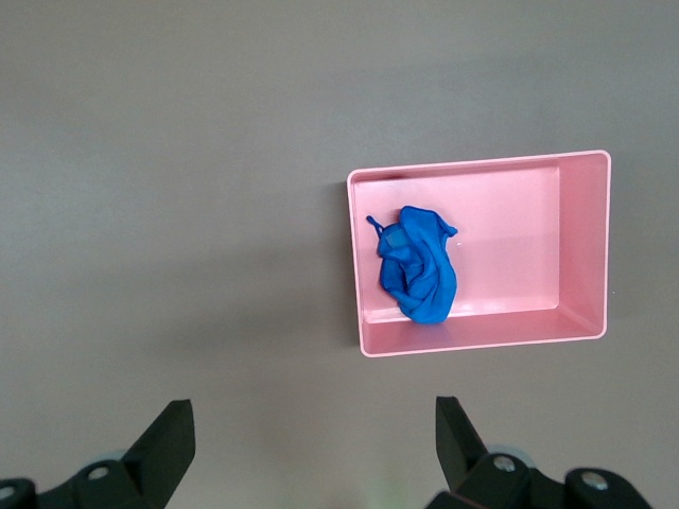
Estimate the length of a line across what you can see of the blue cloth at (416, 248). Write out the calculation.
True size ≈ 17.6 cm
Edge pixels: (408, 205), (432, 323)
Apparent size = √((432 − 408)² + (323 − 205)²) = 120 px
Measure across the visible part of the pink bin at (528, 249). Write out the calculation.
True size ≈ 33.5 cm
Edge pixels: (354, 264), (607, 244)
Apparent size = √((607 − 354)² + (264 − 244)²) = 254 px
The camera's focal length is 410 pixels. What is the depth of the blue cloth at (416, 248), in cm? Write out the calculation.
Distance = focal length × true size ÷ apparent size = 410 × 17.6 ÷ 120 = 60.1 cm
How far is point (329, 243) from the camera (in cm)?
61.4
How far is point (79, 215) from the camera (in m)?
0.609
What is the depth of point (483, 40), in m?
0.565
